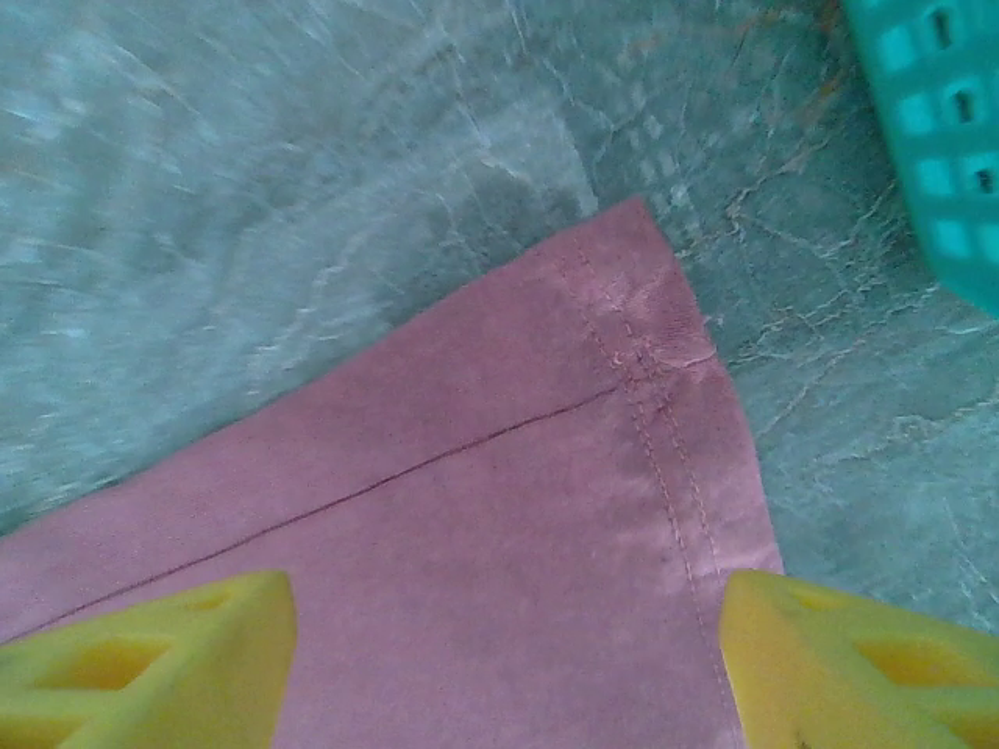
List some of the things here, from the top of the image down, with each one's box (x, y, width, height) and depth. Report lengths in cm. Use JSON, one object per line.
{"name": "teal plastic basket", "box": [841, 0, 158, 315], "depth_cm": 9.1}
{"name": "pink cloth", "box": [0, 200, 779, 549], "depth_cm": 13.2}

